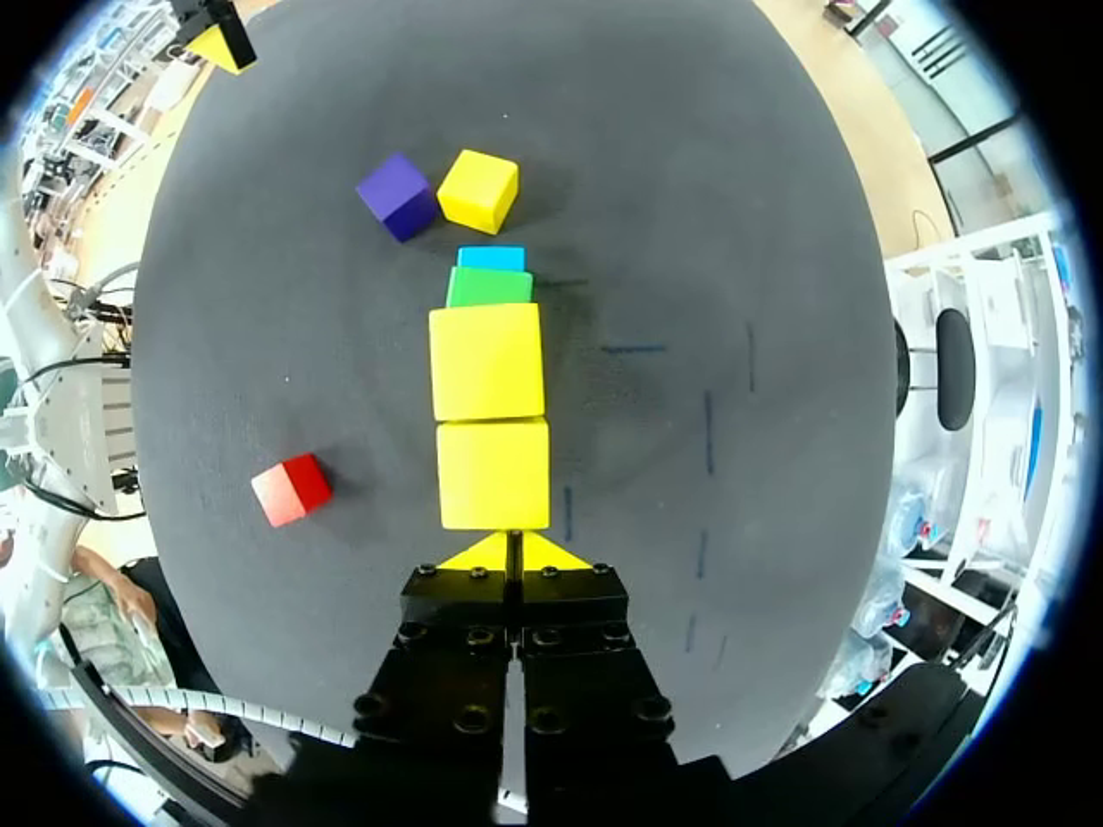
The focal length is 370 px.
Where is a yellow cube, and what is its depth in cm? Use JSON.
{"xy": [492, 464], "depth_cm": 9.5}
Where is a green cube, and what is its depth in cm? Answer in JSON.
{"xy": [473, 285], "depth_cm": 12.2}
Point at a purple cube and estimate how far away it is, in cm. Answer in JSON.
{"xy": [397, 193], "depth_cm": 14.9}
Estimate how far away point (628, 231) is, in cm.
17.9
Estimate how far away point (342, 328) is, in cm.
18.0
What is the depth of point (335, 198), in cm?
17.6
